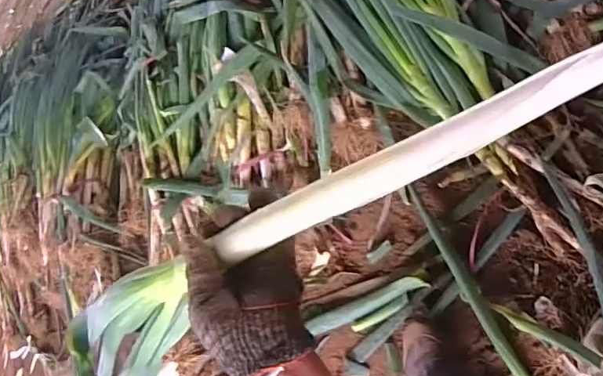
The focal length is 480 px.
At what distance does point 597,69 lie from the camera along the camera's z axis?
24.1 cm

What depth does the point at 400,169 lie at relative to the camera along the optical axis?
11.54 inches

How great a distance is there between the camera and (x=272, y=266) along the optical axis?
32.7 cm

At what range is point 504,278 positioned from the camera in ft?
2.314

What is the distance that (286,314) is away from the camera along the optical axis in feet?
0.985

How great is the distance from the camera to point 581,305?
1.999ft

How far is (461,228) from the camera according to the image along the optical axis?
2.507 ft
